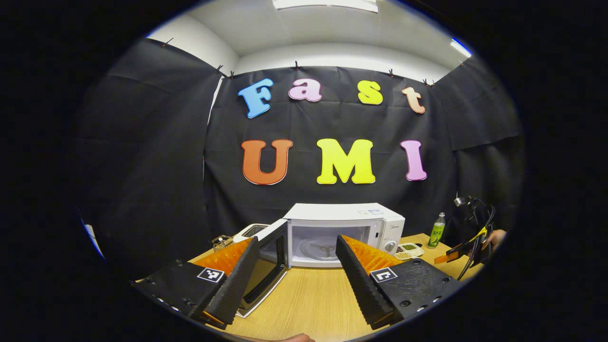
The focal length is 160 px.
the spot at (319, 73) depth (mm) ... 885
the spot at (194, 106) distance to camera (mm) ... 723
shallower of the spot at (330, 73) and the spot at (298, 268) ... spot at (298, 268)
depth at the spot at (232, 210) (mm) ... 868
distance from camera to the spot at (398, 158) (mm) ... 785
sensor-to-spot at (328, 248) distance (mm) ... 567
